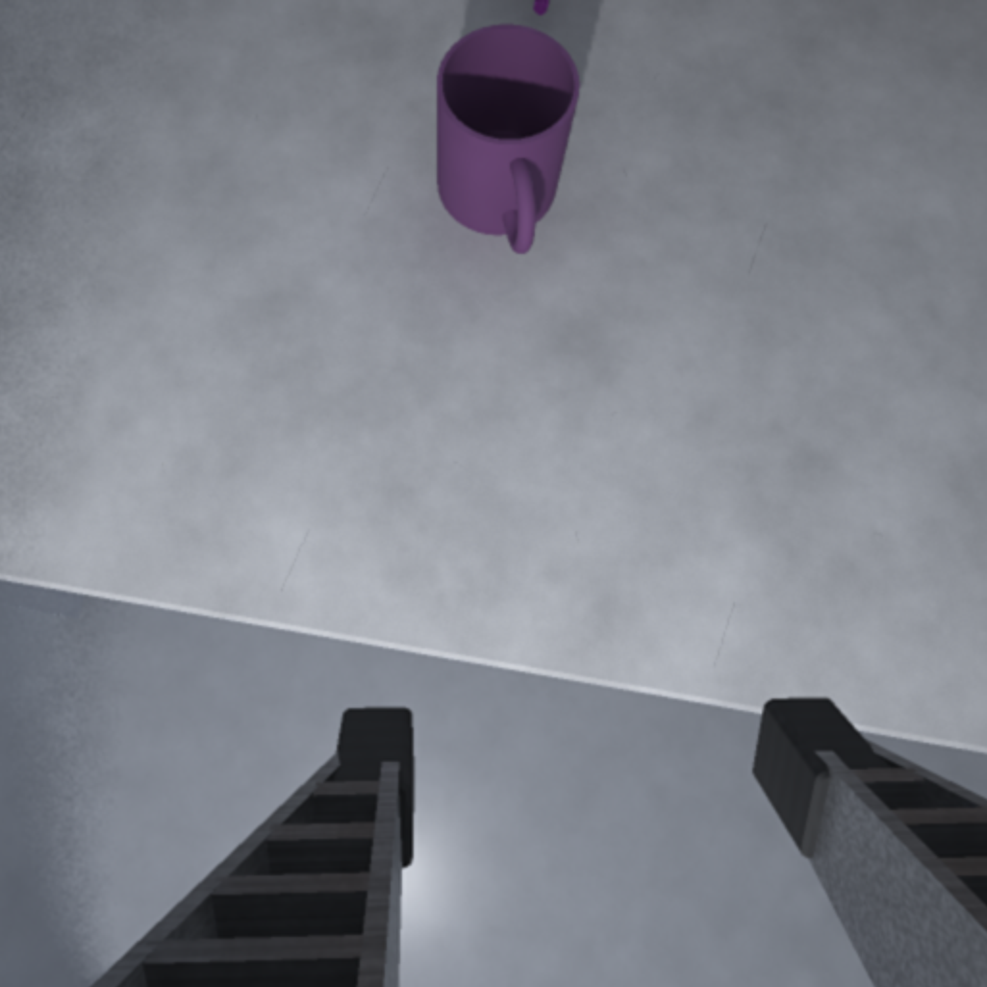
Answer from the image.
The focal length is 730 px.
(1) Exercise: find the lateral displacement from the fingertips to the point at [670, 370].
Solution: 12.6 centimeters to the right
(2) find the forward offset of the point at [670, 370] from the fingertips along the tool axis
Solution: About 36.4 centimeters
